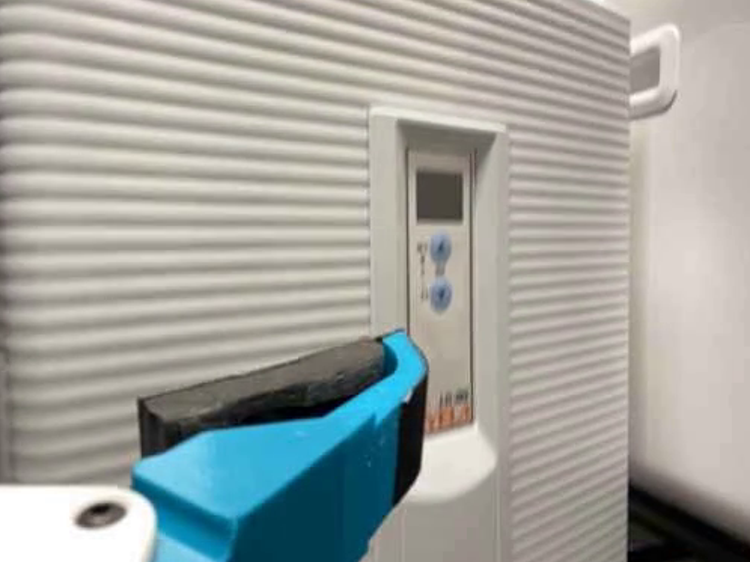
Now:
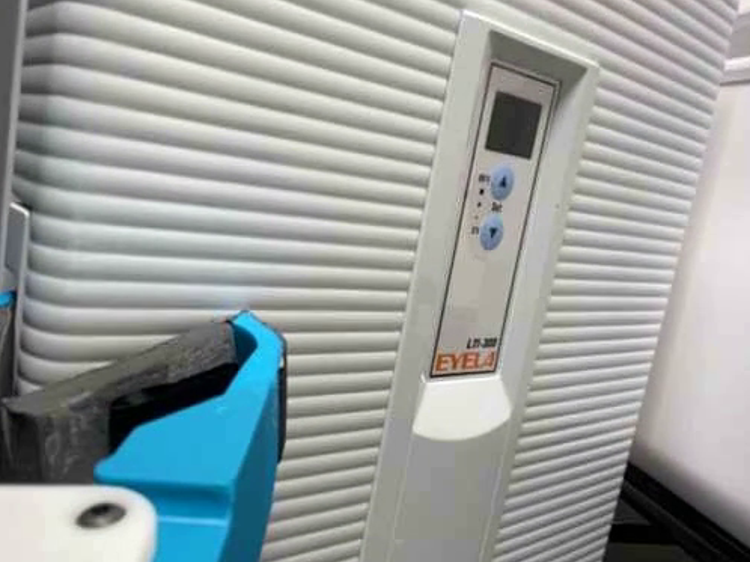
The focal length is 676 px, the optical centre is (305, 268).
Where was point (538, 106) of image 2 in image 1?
[458, 175]
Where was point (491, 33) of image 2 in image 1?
[399, 123]
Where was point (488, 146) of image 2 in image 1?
[420, 219]
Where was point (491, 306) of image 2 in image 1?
[455, 362]
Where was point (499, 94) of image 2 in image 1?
[419, 172]
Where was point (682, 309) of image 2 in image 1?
[648, 329]
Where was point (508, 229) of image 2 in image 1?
[455, 289]
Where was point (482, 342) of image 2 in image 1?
[454, 398]
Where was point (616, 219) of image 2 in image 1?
[558, 259]
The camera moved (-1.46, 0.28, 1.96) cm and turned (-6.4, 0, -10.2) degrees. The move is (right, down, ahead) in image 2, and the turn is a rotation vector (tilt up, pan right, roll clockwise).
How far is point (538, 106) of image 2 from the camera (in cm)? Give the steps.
Same point in image 1: (458, 175)
Lens distortion: small
Without the rotation = (458, 175) rotated by (6.4, 0, 10.2) degrees = (482, 126)
Shift in x = 482 - 538 = -56 px
Pixels from centre = 482 - 305 = 177 px
Depth = (focal length * move right - pixels from centre * move ahead) / shift = (676 * (-1.46) - 177 * 1.96) / (-56) = (-986.96 - 346.92) / (-56) = -1333.88 / (-56) = 23.8 cm
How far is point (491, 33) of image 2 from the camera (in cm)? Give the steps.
Same point in image 1: (399, 123)
Lens distortion: small
Without the rotation = (399, 123) rotated by (6.4, 0, 10.2) degrees = (434, 62)
Shift in x = 434 - 491 = -57 px
Pixels from centre = 434 - 305 = 129 px
Depth = (focal length * move right - pixels from centre * move ahead) / shift = (676 * (-1.46) - 129 * 1.96) / (-57) = (-986.96 - 252.84) / (-57) = -1239.8 / (-57) = 21.8 cm
